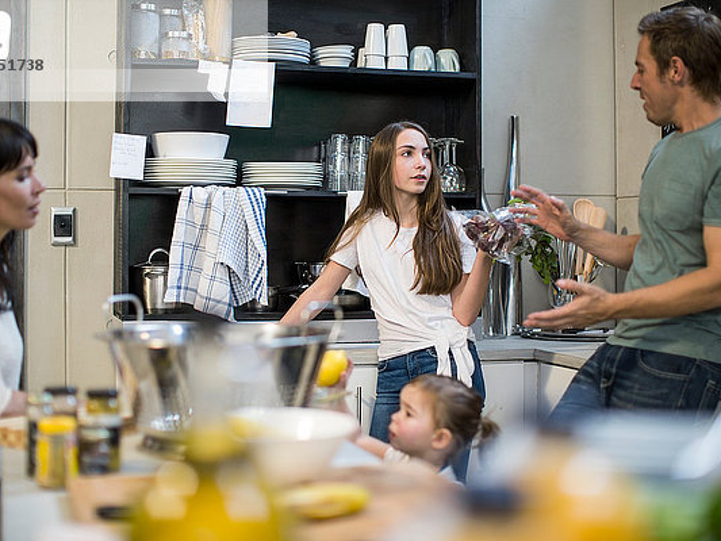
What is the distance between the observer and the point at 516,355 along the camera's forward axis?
10.0 ft

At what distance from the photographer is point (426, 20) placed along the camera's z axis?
3.57 metres

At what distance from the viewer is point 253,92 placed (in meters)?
3.16

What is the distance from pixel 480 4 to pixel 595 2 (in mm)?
695

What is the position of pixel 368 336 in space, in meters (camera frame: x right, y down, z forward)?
(0.03, 0.23, 3.08)

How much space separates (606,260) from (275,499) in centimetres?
177

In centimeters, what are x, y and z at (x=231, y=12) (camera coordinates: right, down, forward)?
(-47, -94, 323)

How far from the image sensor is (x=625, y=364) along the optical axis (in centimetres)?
198

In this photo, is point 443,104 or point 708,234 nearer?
point 708,234

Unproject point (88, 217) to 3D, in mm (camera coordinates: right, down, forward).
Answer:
(-1007, -198, 3290)

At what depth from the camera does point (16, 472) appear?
47.5 inches

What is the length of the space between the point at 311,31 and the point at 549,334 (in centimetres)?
148

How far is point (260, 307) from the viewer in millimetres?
3191

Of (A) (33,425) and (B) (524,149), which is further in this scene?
(B) (524,149)

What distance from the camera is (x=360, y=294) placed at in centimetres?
316

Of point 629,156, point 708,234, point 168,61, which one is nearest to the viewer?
point 708,234

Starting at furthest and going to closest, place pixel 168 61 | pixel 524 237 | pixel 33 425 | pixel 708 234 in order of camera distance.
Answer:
pixel 168 61 > pixel 524 237 > pixel 708 234 > pixel 33 425

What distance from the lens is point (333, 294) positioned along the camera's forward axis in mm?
2827

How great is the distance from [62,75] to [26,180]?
1752 mm

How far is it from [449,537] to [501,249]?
6.56 ft

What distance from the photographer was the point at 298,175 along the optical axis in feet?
10.4

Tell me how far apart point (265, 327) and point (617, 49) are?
3.04 meters

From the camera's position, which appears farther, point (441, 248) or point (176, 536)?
point (441, 248)
